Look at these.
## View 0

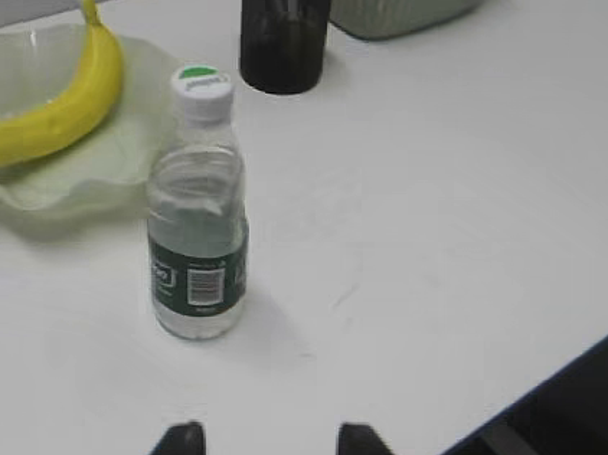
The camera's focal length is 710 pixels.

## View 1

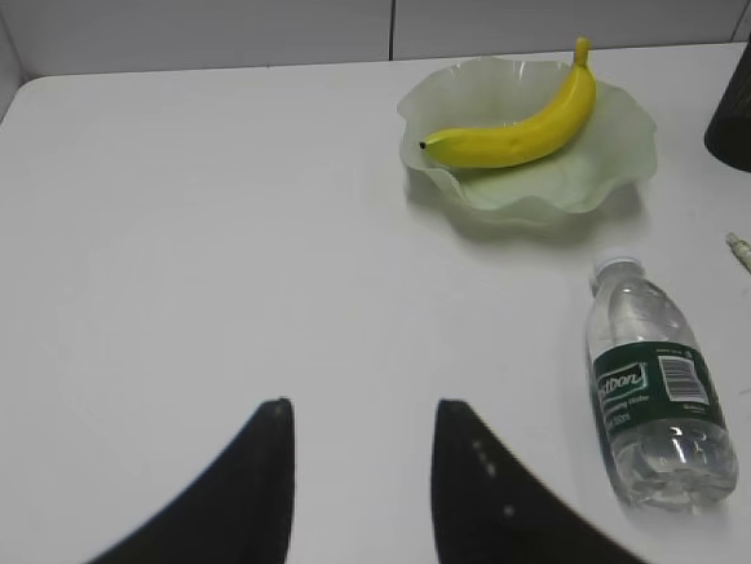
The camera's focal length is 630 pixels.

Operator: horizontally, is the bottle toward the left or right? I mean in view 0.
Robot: left
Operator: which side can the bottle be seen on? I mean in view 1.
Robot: right
